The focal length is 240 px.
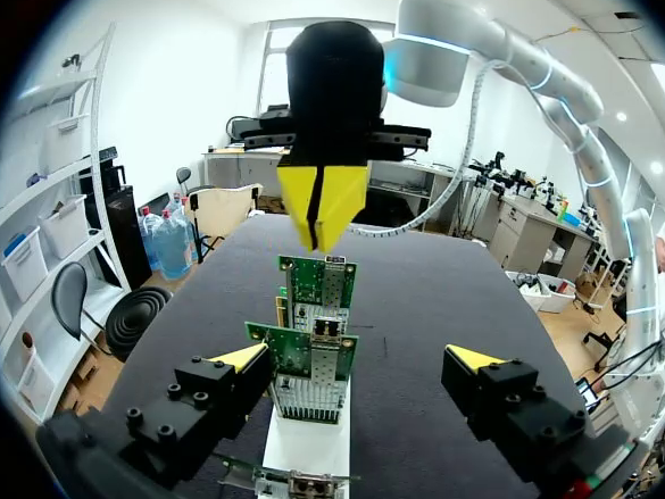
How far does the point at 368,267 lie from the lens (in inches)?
18.30

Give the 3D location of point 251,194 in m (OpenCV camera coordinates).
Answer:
(-0.489, -0.329, 1.362)

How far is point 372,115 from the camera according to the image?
0.494ft

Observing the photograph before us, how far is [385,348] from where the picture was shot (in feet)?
0.96

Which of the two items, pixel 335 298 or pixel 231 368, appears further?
pixel 335 298

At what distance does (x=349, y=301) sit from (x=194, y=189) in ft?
8.28

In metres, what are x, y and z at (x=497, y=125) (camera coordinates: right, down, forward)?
(1.953, -1.563, 2.115)

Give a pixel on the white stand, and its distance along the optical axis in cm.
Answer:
[305,454], 15.9 cm

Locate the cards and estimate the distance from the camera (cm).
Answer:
[312,364], 13.1 cm

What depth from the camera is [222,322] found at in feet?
1.01

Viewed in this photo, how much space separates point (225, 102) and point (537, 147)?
4.04 m

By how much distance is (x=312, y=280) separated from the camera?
0.655 ft

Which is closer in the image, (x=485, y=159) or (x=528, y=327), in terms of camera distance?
(x=528, y=327)

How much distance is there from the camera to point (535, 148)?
2002 mm

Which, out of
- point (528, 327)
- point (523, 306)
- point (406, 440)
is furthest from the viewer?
point (523, 306)

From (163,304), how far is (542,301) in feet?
7.56

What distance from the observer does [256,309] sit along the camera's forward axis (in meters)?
0.34

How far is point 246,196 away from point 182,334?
118.7 cm

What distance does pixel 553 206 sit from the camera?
6.189ft
